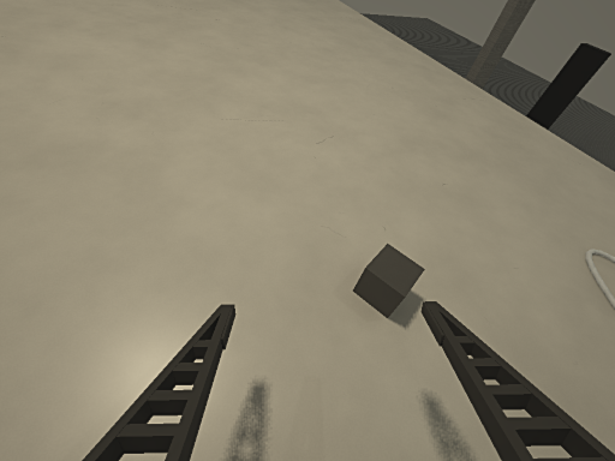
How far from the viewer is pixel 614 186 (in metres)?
0.38

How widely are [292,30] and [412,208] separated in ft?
1.56

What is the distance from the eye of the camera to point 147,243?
0.685 ft

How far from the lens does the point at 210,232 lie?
8.83 inches

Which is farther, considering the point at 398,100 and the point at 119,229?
the point at 398,100

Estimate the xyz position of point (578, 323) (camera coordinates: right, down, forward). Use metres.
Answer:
(0.204, 0.070, 0.227)

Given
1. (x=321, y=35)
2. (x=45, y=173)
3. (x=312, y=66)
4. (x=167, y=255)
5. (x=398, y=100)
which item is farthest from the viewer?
(x=321, y=35)

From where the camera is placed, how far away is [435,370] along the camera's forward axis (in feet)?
0.60

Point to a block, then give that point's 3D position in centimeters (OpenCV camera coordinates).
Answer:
(387, 280), at (4.9, 3.1, 18.6)

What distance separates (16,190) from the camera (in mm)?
219

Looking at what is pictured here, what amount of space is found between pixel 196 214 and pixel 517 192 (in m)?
0.33

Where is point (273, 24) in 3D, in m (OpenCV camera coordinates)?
(-0.065, -0.392, 0.573)

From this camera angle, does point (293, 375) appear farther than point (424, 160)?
No

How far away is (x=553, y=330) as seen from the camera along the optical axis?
21.8 centimetres

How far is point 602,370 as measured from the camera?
0.669 ft

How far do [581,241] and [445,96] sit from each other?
0.974 feet

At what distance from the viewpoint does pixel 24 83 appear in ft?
1.01

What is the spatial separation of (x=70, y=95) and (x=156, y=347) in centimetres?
29.5
